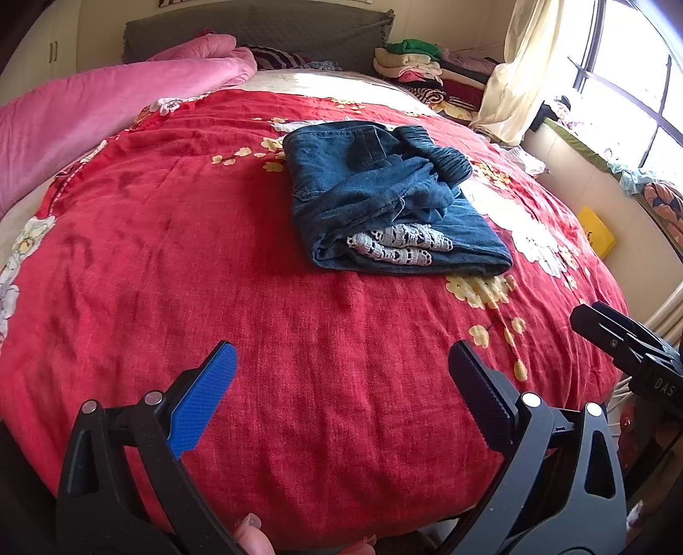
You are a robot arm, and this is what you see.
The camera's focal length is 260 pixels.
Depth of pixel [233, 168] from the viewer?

Maybe 25.7 centimeters.

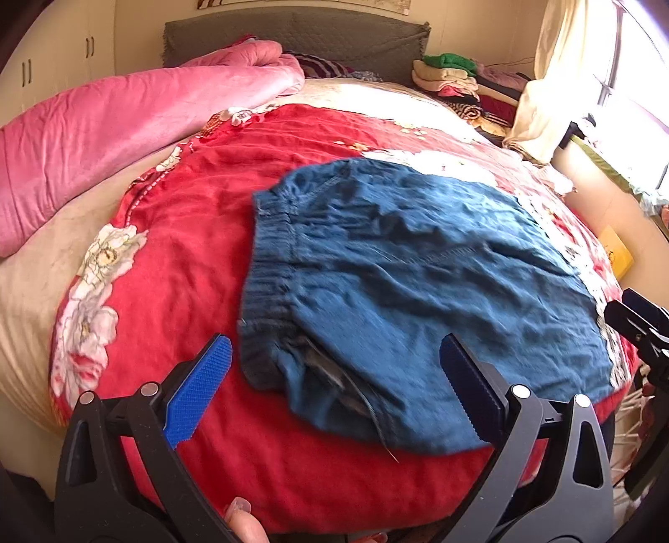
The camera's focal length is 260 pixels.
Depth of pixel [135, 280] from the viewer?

Maybe 18.3 centimeters.

